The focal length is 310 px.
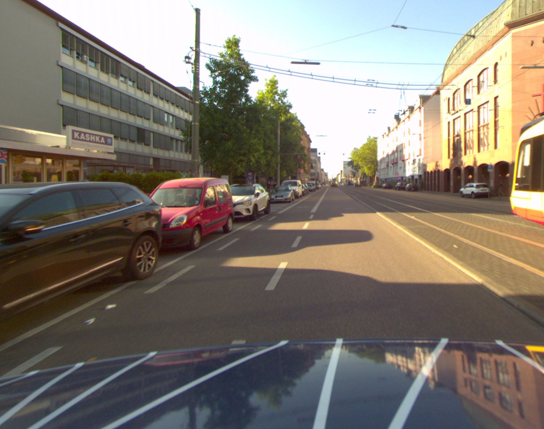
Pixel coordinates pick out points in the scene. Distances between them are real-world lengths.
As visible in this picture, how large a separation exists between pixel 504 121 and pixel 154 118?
136 ft

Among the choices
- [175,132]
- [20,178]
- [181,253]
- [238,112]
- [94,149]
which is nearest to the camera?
[181,253]

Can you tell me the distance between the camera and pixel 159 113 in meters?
44.8

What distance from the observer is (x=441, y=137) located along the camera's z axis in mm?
41911

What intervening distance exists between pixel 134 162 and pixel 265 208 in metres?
29.3

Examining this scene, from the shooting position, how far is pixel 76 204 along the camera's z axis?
4964 millimetres

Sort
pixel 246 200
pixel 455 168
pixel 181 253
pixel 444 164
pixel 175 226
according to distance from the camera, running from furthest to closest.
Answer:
pixel 444 164
pixel 455 168
pixel 246 200
pixel 181 253
pixel 175 226

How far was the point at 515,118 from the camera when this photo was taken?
23.4 m

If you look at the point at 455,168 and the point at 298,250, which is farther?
the point at 455,168

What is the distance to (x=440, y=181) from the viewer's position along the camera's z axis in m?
43.2

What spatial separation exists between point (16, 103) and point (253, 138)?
55.1 ft

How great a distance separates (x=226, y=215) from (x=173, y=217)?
250cm

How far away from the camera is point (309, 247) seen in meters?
8.18

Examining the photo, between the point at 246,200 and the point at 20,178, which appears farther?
the point at 20,178

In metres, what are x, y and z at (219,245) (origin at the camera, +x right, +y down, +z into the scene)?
(-1.30, 0.82, 9.33)

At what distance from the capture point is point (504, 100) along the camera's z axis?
82.4 feet

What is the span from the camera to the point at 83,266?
4.69 metres

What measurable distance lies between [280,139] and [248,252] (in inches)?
1511

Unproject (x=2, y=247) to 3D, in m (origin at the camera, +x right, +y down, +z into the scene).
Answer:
(-2.54, 0.29, 3.76)

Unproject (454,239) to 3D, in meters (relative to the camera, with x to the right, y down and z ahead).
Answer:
(4.86, 0.70, 7.52)

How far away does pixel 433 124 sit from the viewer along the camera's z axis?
167 feet

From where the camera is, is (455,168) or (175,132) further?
(175,132)

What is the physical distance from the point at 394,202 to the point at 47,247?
20622 millimetres
